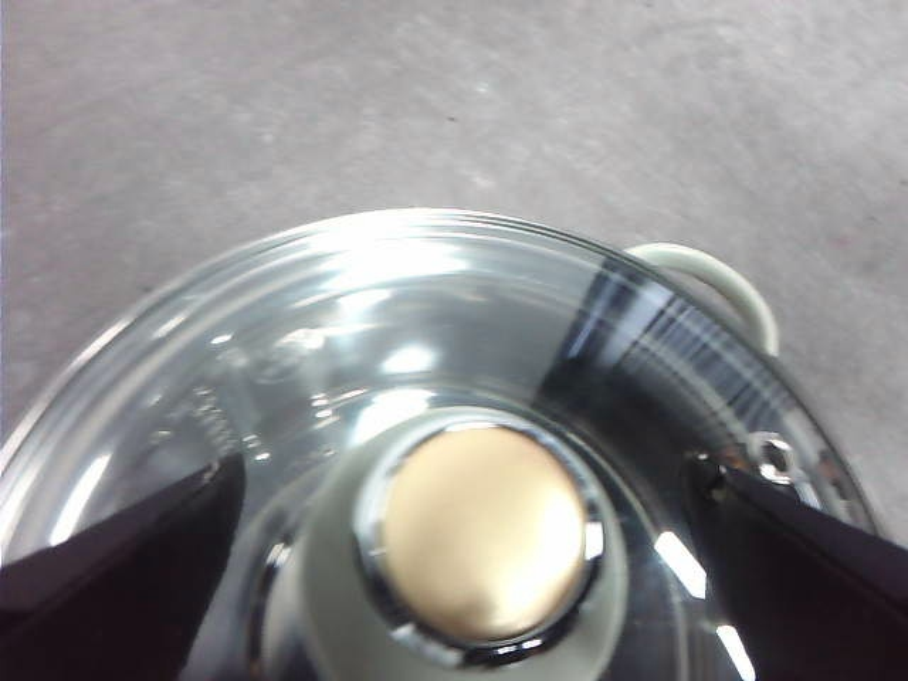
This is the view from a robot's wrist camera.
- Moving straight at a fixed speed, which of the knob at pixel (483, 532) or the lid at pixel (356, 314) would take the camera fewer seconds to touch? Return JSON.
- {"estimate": "the knob"}
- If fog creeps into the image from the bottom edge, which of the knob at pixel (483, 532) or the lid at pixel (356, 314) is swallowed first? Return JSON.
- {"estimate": "the knob"}
